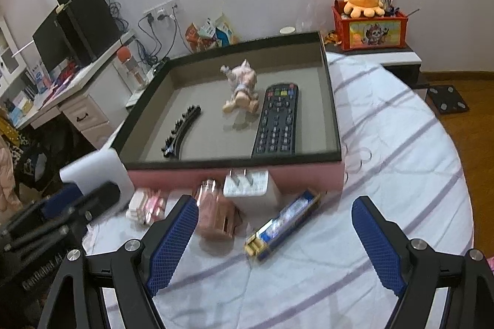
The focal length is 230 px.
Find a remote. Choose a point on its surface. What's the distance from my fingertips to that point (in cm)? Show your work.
Where the fingertips would meet: pixel (275, 202), depth ≈ 12.9 cm
Remote: pixel (277, 130), depth ≈ 25.2 cm
Forward = object depth − fingertip depth = 25.2 − 12.9 = 12.3 cm
Right of the fingertips ≈ 0.3 cm
Down from the fingertips ≈ -4.7 cm
Total distance = √(forward² + right² + down²) = √(12.3² + 0.3² + (-4.7)²) = 13.2 cm
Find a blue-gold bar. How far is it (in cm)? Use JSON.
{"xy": [279, 228], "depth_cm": 18.4}
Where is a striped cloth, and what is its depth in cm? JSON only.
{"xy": [318, 305], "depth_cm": 14.4}
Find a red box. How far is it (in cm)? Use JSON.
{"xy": [363, 33], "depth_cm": 88.5}
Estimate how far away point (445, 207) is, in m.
0.166
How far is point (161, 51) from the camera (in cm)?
119.6
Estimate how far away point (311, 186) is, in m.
0.209
